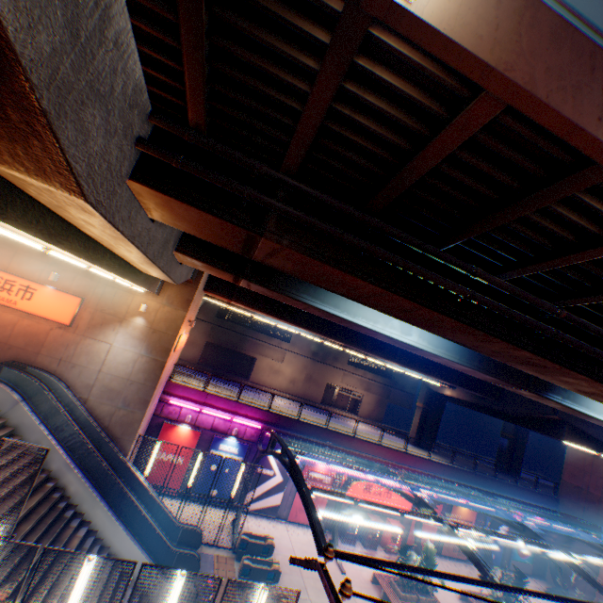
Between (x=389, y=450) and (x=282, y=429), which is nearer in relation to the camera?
(x=282, y=429)

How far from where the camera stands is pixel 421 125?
4.31m

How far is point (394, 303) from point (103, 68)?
6533 mm

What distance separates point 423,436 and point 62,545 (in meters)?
35.2

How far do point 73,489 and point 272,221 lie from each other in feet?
45.3

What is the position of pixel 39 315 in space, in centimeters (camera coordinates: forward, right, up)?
(1563, -1361, -71)

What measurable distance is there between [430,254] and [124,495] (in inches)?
659

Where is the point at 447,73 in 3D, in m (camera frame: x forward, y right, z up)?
(3.58, 1.73, 2.71)

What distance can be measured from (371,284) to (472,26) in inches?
162

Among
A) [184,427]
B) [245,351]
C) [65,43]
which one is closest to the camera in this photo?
[65,43]

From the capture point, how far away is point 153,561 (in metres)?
12.7

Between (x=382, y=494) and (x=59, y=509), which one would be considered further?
(x=382, y=494)

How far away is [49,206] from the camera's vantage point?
5.69 m

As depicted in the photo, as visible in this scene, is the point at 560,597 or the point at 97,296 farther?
the point at 97,296

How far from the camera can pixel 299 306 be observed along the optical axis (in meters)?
13.1

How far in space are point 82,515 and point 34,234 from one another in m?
12.0

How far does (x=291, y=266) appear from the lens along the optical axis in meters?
7.15

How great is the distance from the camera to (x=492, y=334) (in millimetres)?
7066

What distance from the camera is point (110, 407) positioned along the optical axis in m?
16.3

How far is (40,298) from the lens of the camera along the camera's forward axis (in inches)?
619

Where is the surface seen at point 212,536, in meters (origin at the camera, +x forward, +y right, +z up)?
(18.11, -5.35, -14.12)

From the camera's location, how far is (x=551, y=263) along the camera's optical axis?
580 centimetres

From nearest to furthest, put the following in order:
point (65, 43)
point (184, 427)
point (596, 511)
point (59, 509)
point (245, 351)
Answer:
point (65, 43) → point (59, 509) → point (184, 427) → point (596, 511) → point (245, 351)
